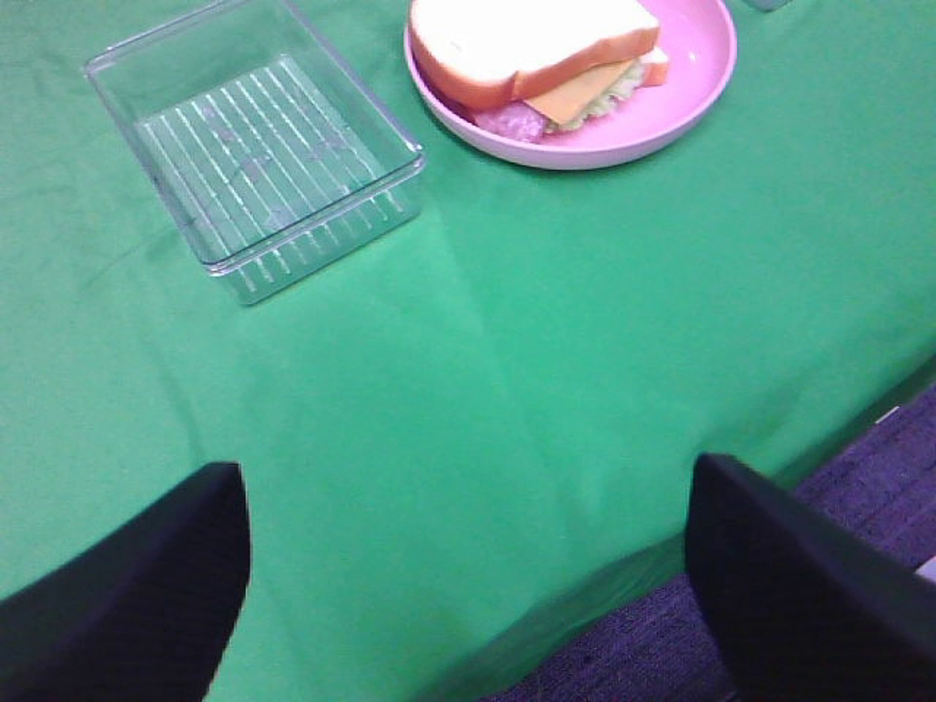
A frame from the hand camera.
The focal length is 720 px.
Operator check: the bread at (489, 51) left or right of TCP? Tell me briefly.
Right, judging by the image.
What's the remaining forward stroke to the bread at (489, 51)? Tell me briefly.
The bread at (489, 51): 35.2 cm.
